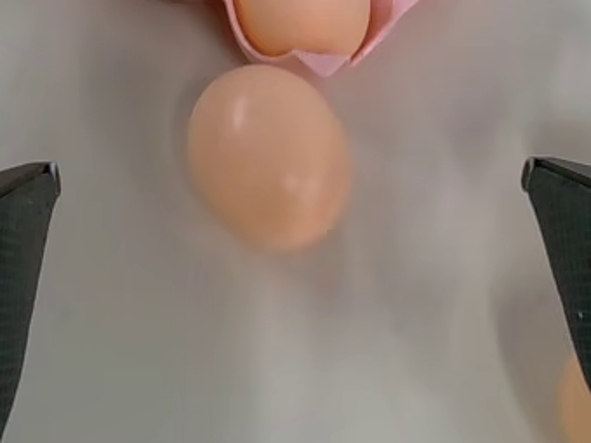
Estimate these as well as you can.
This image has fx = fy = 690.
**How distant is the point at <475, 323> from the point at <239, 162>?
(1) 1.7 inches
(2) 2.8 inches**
2

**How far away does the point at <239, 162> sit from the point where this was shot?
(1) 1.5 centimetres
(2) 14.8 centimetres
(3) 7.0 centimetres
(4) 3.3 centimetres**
2

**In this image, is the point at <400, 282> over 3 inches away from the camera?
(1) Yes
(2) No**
1

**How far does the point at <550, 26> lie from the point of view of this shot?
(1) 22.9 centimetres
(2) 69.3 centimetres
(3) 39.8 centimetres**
1

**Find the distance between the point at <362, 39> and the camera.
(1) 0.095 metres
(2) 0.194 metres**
2

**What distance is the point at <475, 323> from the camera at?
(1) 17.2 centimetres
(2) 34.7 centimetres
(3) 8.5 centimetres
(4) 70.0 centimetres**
1

